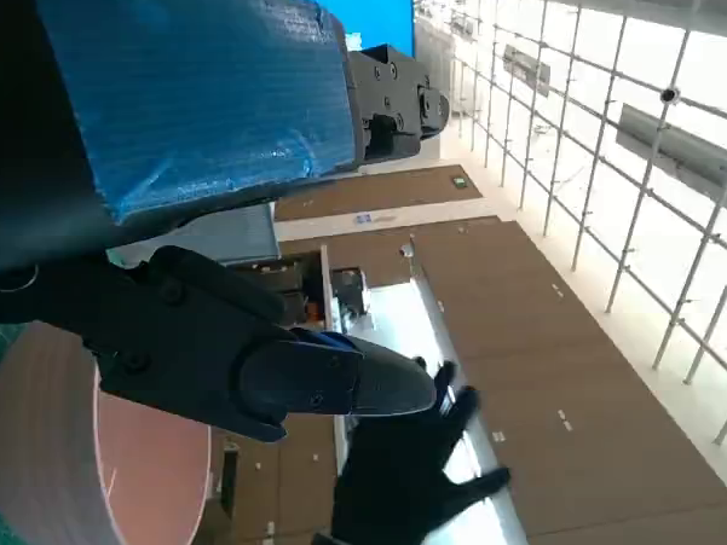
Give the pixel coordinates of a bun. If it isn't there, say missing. missing
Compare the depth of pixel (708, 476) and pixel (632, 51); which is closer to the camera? pixel (708, 476)
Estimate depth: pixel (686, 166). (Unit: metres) 2.71
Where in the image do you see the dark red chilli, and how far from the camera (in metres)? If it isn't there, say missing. missing
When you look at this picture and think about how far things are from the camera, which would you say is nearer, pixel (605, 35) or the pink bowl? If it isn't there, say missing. pink bowl
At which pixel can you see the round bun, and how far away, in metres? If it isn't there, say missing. missing
